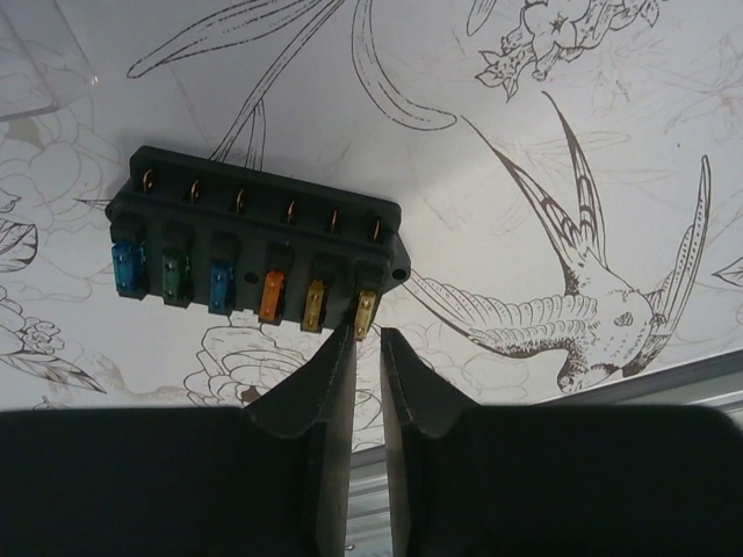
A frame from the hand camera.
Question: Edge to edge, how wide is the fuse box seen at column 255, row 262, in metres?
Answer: approximately 0.049 m

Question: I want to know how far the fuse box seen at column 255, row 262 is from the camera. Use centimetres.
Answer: approximately 15.2 cm

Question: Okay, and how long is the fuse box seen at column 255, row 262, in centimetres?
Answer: approximately 10.6 cm

